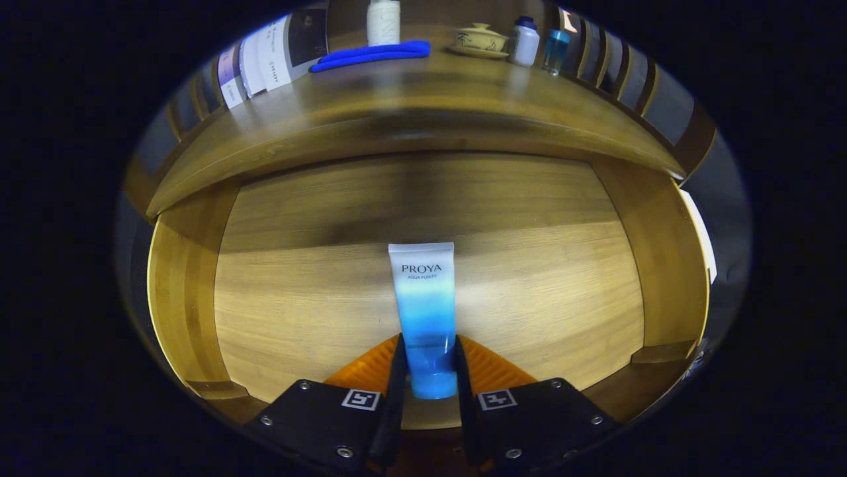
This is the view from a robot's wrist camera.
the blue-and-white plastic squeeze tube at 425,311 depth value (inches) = 4.8
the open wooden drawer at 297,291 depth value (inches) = 6.1
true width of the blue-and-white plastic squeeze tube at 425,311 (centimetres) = 3.4
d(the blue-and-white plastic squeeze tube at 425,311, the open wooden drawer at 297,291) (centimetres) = 11.3
